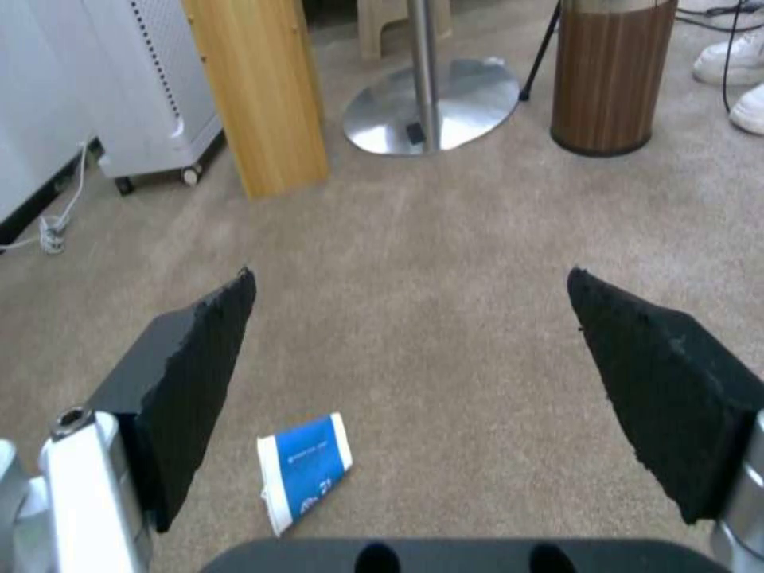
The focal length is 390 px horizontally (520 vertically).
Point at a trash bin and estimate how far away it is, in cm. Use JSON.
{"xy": [613, 40], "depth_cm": 74.9}
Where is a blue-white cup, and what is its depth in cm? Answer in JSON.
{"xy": [306, 458], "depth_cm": 48.6}
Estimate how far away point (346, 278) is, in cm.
76.9
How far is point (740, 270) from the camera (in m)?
0.590
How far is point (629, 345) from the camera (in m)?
0.096
